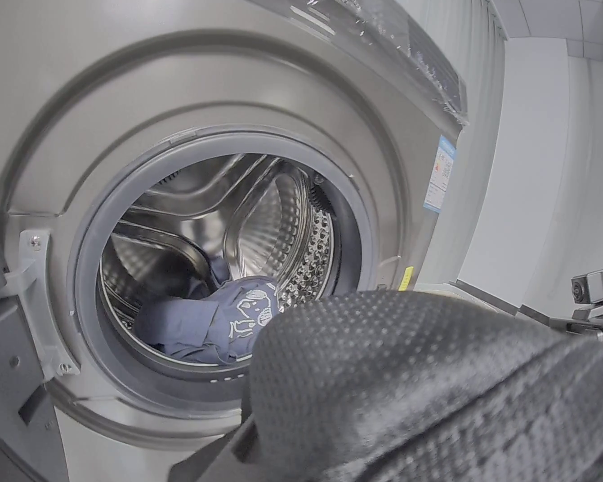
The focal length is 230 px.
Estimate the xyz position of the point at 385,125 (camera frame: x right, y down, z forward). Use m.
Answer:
(0.091, -0.127, 0.232)

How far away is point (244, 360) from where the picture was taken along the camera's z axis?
1.068 ft

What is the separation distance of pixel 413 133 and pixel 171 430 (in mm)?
465

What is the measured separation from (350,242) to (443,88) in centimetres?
24.9

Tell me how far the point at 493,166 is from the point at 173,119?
2576mm

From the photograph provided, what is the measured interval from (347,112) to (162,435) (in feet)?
1.360

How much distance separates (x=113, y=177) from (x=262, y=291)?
0.358 meters

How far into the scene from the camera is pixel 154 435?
7.61 inches

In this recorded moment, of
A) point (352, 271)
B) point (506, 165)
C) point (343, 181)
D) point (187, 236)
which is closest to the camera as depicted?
point (343, 181)

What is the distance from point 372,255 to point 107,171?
27.9cm

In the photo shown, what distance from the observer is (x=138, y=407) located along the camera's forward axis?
0.176 metres

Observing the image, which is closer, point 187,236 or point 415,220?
point 415,220

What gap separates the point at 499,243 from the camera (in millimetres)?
1731

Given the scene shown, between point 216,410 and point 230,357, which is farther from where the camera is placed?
point 230,357

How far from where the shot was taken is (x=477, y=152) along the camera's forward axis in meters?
1.532

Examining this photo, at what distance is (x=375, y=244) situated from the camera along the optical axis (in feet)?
0.955

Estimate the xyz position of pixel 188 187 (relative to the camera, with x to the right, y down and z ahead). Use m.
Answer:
(-0.212, -0.102, 0.412)

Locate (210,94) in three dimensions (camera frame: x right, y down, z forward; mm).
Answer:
(-67, -108, 150)

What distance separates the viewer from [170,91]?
5.31 inches

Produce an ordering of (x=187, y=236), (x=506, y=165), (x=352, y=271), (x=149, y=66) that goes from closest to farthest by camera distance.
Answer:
(x=149, y=66), (x=352, y=271), (x=187, y=236), (x=506, y=165)

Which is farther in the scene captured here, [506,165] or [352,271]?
[506,165]

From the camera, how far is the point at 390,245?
0.311 metres

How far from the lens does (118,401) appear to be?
0.165 metres
